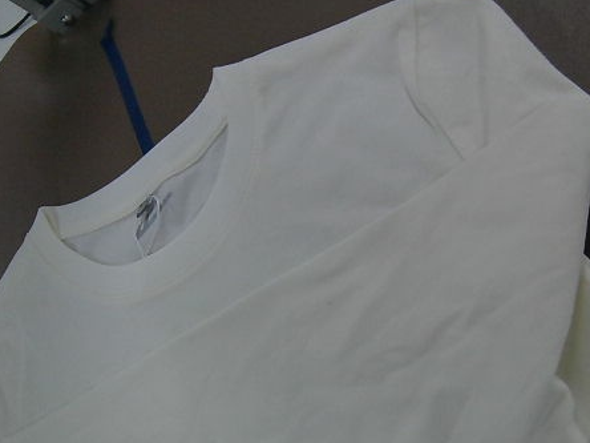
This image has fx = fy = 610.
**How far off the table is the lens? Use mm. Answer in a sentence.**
The camera is at 300 millimeters.

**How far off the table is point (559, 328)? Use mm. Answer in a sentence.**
Its height is 16 millimeters.

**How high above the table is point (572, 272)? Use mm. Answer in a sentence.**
It's 19 millimeters up.

